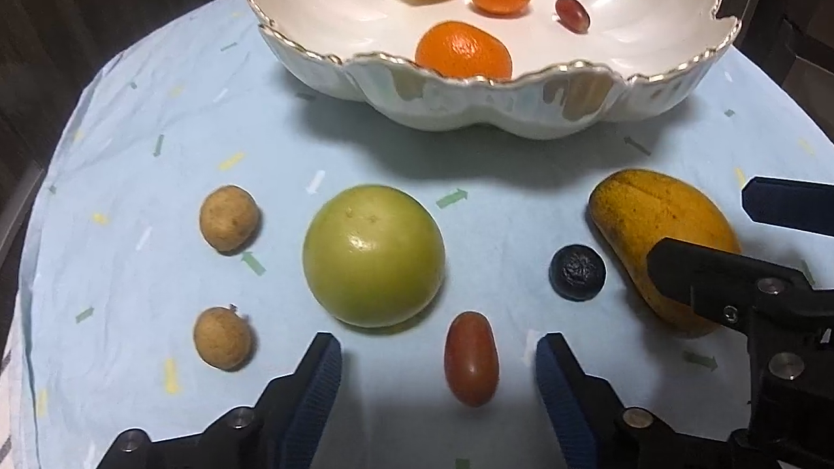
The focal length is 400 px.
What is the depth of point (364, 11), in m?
0.245
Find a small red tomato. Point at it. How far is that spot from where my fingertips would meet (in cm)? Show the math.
Where the fingertips would meet: at (436, 343), depth ≈ 13.1 cm
Small red tomato: at (471, 358), depth ≈ 11.9 cm
Forward = object depth - fingertip depth = 11.9 - 13.1 = -1.2 cm
Right of the fingertips ≈ 1.1 cm
Down from the fingertips ≈ 0.2 cm
Straight-line distance = √(forward² + right² + down²) = √((-1.2)² + 1.1² + 0.2²) = 1.6 cm
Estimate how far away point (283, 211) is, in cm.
16.9
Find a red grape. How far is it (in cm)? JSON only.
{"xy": [573, 14], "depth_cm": 22.6}
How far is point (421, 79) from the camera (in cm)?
12.0
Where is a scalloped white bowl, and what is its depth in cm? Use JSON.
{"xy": [658, 87], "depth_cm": 12.8}
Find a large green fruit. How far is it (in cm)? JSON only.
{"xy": [373, 256], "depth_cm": 11.4}
